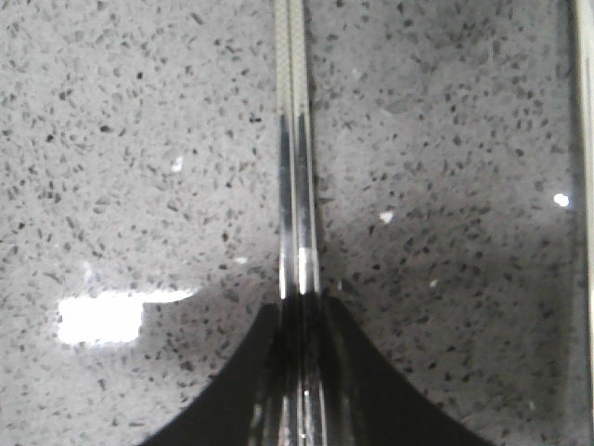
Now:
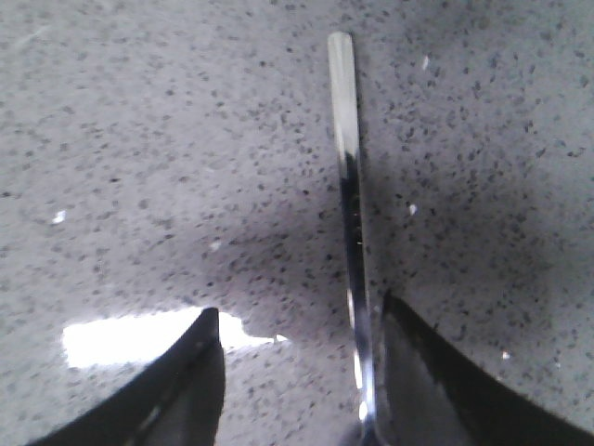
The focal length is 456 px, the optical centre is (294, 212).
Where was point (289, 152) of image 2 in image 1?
[503, 95]
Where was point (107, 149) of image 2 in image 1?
[250, 75]
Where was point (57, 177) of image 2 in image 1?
[179, 110]
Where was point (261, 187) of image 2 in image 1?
[459, 140]
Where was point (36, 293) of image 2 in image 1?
[141, 263]
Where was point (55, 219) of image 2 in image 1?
[173, 167]
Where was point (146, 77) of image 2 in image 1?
out of view
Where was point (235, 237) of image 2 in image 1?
[416, 207]
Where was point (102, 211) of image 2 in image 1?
[237, 160]
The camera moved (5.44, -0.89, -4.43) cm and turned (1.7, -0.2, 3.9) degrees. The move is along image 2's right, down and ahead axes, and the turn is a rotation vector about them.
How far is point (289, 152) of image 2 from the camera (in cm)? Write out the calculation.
Match in image 1: (503, 95)
Lens distortion: small
Without the rotation = (503, 95) rotated by (-1.7, 0.2, -3.9) degrees = (495, 95)
Disparity in x = 495 - 289 = 206 px
Pixels from centre = 495 - 294 = 201 px
Depth = (focal length * move right - pixels from centre * move ahead) / disparity = (456 * 5.44 - 201 * (-4.43)) / 206 = (2480.64 - (-890.43)) / 206 = 3371.07 / 206 = 16.4 cm
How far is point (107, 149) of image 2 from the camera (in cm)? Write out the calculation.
Match in image 1: (250, 75)
Lens distortion: small
Without the rotation = (250, 75) rotated by (-1.7, 0.2, -3.9) degrees = (243, 93)
Disparity in x = 243 - 107 = 136 px
Pixels from centre = 243 - 294 = -51 px
Depth = (focal length * move right - pixels from centre * move ahead) / disparity = (456 * 5.44 - (-51) * (-4.43)) / 136 = (2480.64 - 225.93) / 136 = 2254.71 / 136 = 16.6 cm
